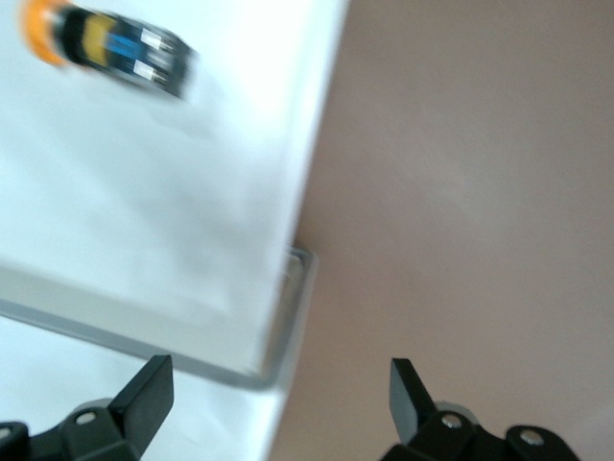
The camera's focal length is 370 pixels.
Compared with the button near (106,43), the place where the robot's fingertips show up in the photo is lower.
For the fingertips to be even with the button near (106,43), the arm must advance 4.0 cm.
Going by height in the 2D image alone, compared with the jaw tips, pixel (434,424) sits lower.
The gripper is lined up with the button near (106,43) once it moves 9.1 cm left and 15.1 cm up.
